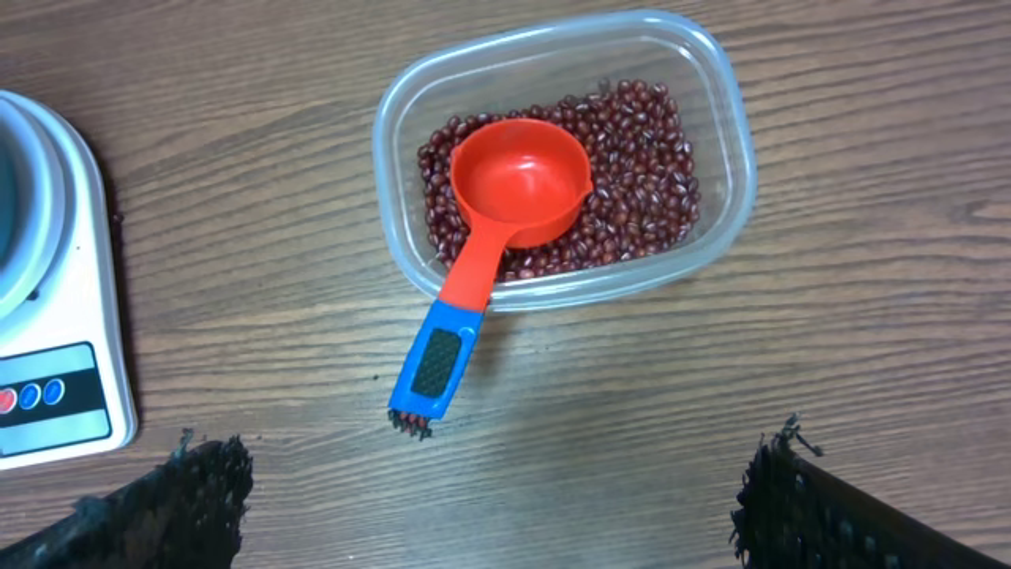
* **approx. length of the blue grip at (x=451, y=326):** 4.3 centimetres
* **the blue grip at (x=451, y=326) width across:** 2.2 centimetres
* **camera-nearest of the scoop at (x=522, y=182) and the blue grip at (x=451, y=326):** the blue grip
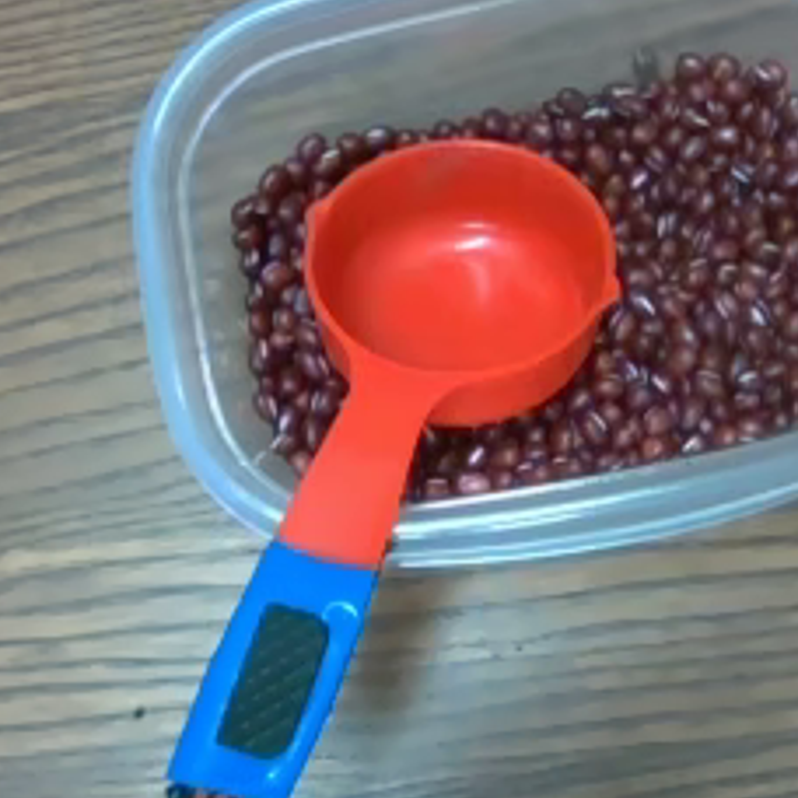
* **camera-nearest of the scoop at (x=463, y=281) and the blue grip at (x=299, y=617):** the blue grip
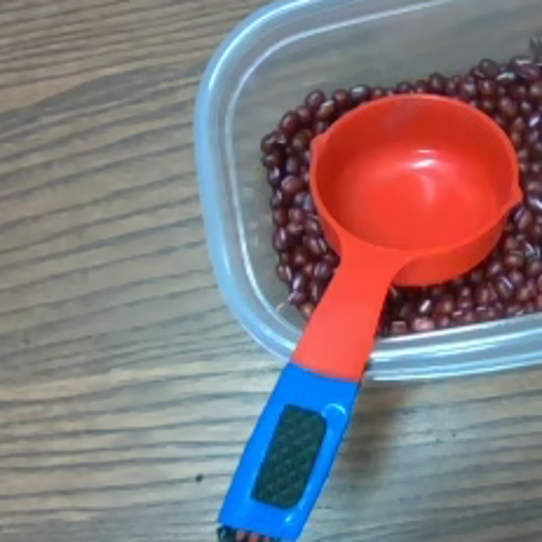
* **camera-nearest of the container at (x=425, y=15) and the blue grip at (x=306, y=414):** the blue grip
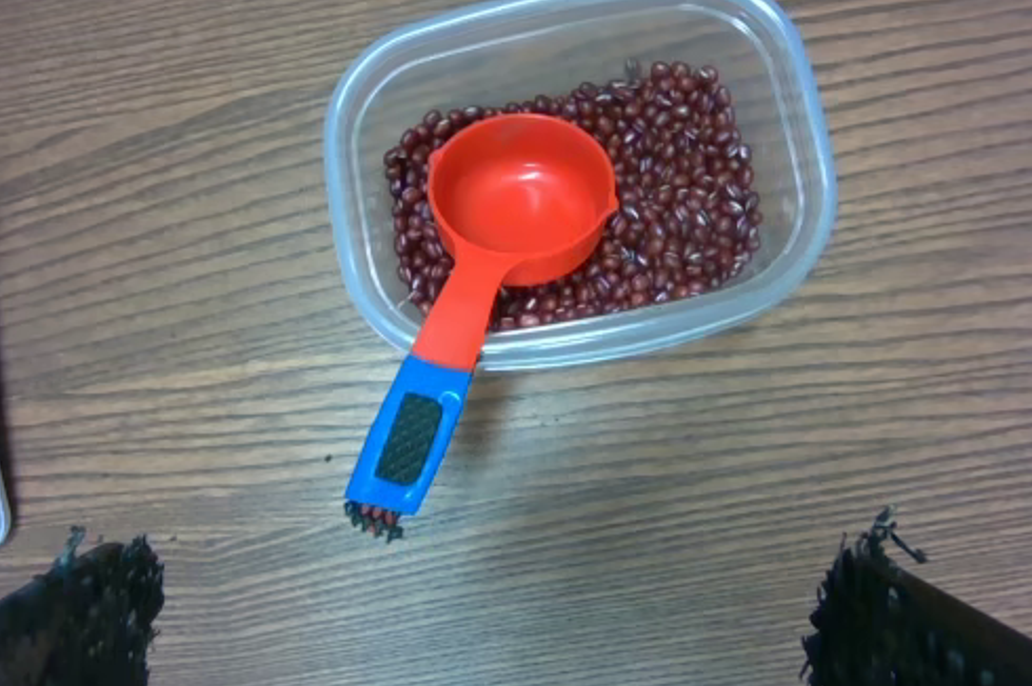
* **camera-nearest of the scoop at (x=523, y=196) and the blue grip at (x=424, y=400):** the blue grip
